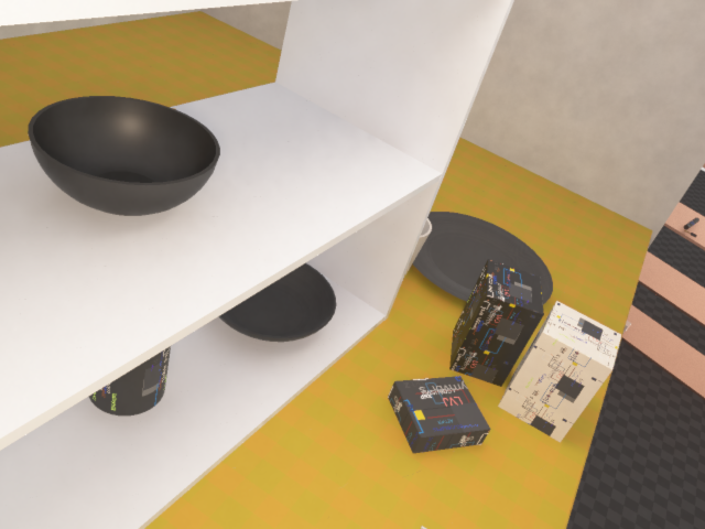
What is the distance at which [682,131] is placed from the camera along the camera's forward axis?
111.0 centimetres

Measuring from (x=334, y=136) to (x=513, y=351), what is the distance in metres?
0.31

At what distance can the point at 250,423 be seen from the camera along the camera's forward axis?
59.3cm

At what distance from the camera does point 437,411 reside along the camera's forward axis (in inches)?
25.30

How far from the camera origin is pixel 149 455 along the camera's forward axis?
1.773 ft

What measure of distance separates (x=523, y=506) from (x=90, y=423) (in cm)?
41.0

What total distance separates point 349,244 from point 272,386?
0.21 meters

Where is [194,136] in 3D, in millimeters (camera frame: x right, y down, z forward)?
(-125, -101, 501)

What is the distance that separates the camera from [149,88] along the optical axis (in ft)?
3.64

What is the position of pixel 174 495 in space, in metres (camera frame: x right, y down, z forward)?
(-0.145, 0.188, 0.518)

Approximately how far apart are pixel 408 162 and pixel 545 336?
229 millimetres

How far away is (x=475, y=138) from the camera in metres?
1.30

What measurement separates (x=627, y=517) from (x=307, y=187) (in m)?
1.65

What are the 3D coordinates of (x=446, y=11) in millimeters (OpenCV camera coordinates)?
(88, -237, 589)

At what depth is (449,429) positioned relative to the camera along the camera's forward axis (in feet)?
2.06

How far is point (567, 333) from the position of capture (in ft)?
2.14

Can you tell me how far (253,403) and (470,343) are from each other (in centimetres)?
25.3

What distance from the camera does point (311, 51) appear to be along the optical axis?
68.8cm
